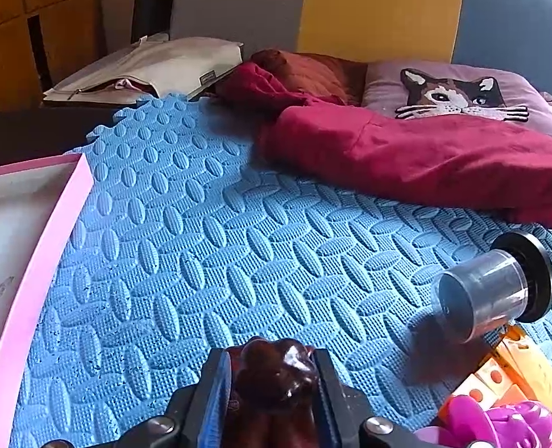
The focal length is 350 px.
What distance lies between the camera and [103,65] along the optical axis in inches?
26.29

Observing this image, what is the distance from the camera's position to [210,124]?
1.121 feet

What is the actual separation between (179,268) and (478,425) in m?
0.178

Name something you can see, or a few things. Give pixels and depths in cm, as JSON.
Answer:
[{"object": "blue mat", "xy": [191, 234], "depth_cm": 22.3}]

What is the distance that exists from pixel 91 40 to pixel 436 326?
147.4 cm

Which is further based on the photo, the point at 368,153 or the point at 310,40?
the point at 310,40

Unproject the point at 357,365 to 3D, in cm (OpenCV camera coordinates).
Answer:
(4.2, 7.1, 16.2)

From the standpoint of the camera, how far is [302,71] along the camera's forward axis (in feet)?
1.677

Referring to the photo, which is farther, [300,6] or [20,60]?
[20,60]

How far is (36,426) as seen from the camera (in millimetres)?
119

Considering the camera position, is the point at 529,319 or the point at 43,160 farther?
the point at 43,160

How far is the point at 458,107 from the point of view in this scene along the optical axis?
21.34 inches

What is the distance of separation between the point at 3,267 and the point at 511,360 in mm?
320

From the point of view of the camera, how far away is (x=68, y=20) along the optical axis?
95.0cm

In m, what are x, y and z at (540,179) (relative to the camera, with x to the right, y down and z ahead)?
(0.214, -0.043, 0.222)

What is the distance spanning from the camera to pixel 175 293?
188 millimetres

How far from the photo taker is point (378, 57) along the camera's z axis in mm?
755

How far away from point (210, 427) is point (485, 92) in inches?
28.08
